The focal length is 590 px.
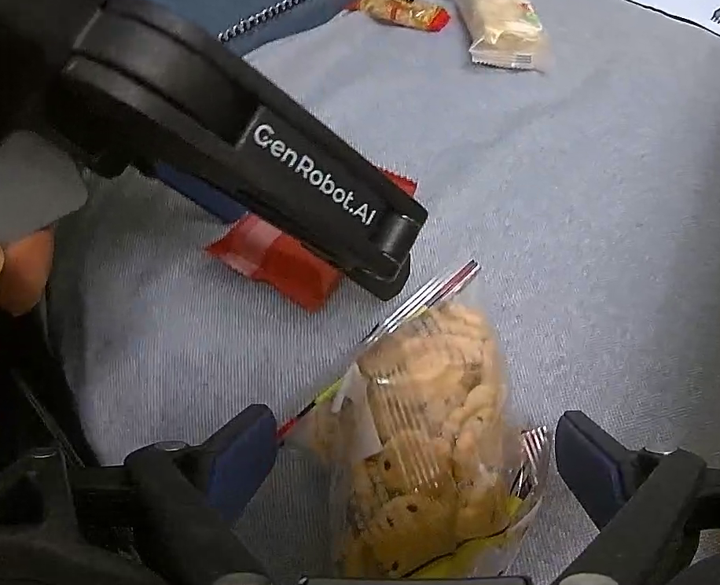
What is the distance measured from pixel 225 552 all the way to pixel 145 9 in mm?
92

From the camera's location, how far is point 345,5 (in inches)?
15.29

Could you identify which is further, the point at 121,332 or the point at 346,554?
the point at 121,332

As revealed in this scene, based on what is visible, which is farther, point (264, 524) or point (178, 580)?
point (264, 524)

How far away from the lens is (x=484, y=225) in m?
0.250

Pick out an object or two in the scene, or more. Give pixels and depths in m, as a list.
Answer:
- cracker bag [431, 461]: 0.121 m

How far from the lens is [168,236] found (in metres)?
0.248

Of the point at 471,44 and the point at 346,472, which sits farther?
the point at 471,44

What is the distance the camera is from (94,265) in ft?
0.784

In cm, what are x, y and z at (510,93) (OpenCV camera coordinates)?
(8.6, -11.6, 31.8)

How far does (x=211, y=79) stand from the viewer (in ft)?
0.333

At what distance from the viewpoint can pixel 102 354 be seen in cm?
21.5

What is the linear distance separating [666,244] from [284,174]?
0.197 m

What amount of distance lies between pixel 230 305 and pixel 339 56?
0.204 metres

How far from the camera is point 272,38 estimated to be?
342mm

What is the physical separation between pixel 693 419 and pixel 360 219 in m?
0.147

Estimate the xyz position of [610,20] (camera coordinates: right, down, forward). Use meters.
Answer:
(0.188, -0.210, 0.386)

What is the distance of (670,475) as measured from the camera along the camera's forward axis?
0.259ft
